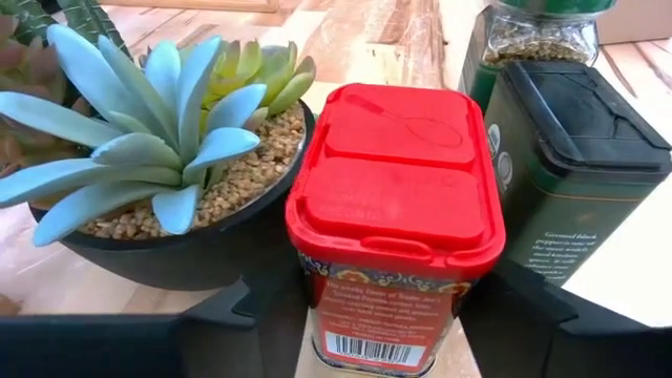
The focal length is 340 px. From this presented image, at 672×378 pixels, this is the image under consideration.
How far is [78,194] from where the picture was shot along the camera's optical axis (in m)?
0.081

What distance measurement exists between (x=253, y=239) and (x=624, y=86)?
1.078 ft

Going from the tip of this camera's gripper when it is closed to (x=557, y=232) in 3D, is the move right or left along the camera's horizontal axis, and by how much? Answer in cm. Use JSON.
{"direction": "right", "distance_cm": 5.8}

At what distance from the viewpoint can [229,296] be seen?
2.56 inches

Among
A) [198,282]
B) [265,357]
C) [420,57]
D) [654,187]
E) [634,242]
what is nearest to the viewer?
[265,357]

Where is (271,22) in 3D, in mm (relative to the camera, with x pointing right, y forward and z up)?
(-77, 383, 193)

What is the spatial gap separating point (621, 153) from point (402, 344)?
0.079m

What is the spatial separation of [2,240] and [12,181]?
15.7 centimetres

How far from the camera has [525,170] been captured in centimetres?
10.2

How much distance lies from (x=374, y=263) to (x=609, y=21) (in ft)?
1.254

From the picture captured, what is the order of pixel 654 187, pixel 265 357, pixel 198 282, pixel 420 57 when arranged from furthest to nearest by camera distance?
pixel 420 57 > pixel 198 282 > pixel 654 187 > pixel 265 357

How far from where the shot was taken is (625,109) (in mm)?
101

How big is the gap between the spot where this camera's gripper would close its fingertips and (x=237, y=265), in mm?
51

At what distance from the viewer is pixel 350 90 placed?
0.095m

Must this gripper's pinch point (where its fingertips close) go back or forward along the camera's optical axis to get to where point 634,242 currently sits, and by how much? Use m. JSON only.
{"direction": "forward", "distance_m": 0.062}

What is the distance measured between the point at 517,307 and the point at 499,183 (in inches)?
2.56

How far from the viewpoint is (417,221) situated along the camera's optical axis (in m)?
0.068

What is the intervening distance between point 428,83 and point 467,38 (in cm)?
11.0

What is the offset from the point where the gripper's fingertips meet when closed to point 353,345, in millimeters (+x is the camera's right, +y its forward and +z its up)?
(-6, -3, -29)

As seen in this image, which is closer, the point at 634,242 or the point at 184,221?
the point at 184,221

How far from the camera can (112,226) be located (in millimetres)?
102

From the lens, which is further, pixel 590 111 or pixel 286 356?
pixel 590 111

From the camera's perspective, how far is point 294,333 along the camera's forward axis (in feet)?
0.264

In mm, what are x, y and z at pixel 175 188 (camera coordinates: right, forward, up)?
(-45, 93, 1)

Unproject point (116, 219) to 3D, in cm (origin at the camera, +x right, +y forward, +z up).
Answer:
(-6.9, 10.4, -0.8)

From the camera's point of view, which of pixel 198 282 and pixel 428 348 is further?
pixel 198 282

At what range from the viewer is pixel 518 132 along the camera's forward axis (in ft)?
0.352
